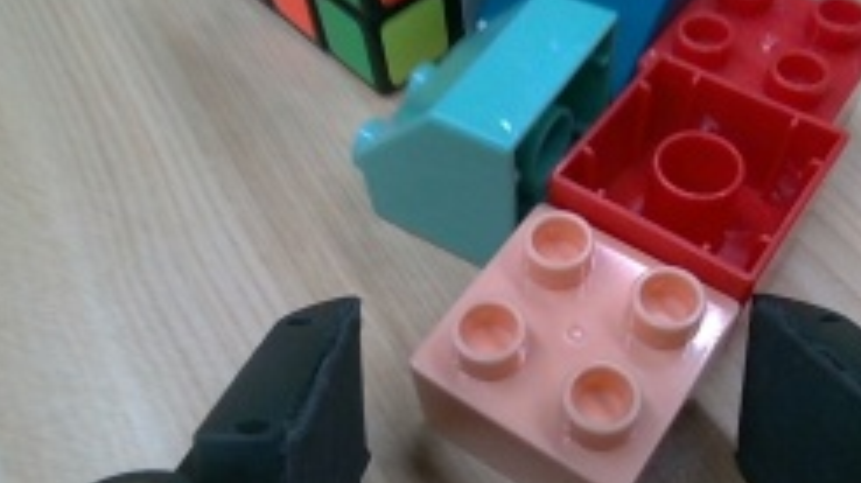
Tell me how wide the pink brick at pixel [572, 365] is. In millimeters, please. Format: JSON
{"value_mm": 30}
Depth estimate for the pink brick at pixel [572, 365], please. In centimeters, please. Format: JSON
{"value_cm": 9.7}
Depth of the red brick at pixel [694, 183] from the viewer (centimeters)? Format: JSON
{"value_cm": 11.6}
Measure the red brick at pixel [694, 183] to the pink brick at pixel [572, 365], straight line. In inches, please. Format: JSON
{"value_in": 1.5}
